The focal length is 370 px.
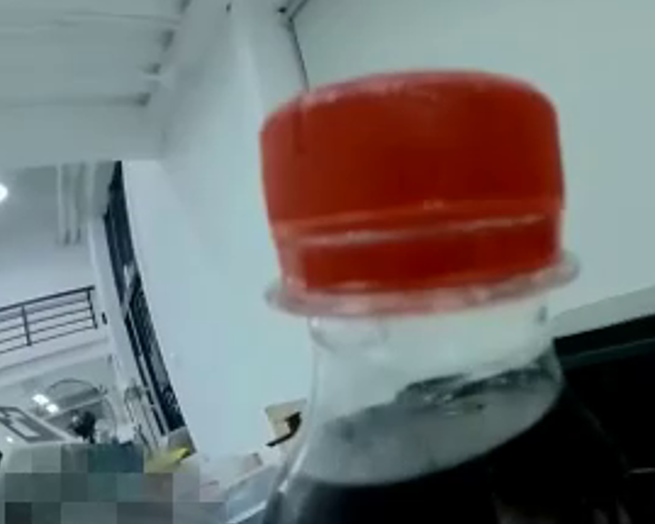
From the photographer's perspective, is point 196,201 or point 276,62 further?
point 196,201

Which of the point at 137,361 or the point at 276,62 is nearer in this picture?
the point at 276,62

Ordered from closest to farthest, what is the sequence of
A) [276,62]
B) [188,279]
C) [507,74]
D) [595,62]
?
[595,62], [507,74], [276,62], [188,279]

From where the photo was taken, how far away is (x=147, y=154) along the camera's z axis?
8.201 ft

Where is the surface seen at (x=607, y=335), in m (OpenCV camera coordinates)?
(0.231, 0.052, 0.243)

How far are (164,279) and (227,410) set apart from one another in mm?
1086

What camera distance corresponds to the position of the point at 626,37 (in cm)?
62.8

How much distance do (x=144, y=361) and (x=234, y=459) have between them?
4.13 meters

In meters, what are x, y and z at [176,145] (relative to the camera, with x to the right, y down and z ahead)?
(-0.882, -0.680, 2.250)

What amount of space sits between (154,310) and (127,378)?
148.56 inches

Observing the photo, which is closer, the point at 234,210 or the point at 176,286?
the point at 234,210

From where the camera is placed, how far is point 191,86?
2.05 meters

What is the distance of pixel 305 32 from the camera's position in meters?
1.60

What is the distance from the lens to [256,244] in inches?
60.29

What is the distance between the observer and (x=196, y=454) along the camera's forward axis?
114.45 inches

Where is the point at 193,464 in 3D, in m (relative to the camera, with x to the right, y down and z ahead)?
(-1.151, 1.499, 2.724)

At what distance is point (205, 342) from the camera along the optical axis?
218.3cm

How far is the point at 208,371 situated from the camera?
7.388ft

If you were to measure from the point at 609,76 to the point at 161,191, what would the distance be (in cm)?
251.9

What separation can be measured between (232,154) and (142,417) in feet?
18.41

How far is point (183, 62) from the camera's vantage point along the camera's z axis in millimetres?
1990

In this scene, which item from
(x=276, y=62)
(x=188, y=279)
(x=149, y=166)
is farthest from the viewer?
(x=149, y=166)

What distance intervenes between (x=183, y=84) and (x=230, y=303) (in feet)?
4.10
